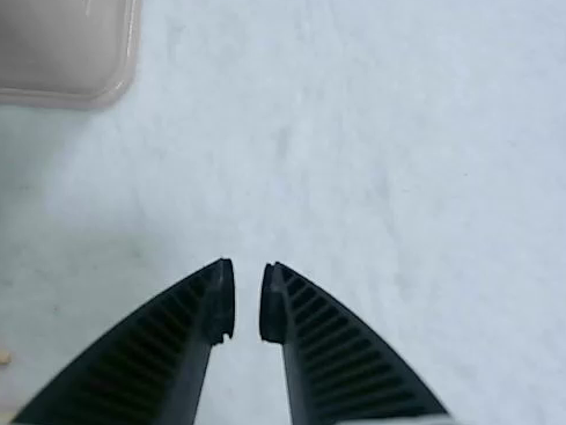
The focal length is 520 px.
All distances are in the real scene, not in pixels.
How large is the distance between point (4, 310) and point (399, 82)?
16.6cm

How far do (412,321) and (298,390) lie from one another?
101 mm

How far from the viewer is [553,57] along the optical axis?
0.657 ft

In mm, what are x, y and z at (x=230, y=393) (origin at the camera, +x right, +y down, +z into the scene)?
(-18, 63, 184)

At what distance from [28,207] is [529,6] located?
0.200m

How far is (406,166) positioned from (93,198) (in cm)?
11.5

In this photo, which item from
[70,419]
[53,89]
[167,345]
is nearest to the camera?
[70,419]

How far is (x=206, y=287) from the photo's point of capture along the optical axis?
0.121 m

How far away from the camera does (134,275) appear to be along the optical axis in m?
0.187

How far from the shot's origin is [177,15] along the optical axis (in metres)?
0.196

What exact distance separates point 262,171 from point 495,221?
0.085m

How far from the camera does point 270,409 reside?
7.26 inches

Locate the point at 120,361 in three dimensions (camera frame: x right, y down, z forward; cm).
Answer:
(-2.9, 2.7, 9.4)

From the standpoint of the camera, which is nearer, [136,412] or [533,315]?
[136,412]

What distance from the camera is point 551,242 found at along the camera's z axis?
194 millimetres

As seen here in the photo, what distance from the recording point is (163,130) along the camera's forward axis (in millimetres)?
192

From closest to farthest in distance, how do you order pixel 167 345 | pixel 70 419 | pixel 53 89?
pixel 70 419 < pixel 167 345 < pixel 53 89

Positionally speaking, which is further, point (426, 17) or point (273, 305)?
point (426, 17)

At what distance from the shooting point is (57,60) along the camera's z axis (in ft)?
0.514

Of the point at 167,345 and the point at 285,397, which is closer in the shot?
the point at 167,345

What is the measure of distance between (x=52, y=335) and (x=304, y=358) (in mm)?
119

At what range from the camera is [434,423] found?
0.086 m

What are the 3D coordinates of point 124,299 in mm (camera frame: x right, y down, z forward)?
(-57, 31, 186)
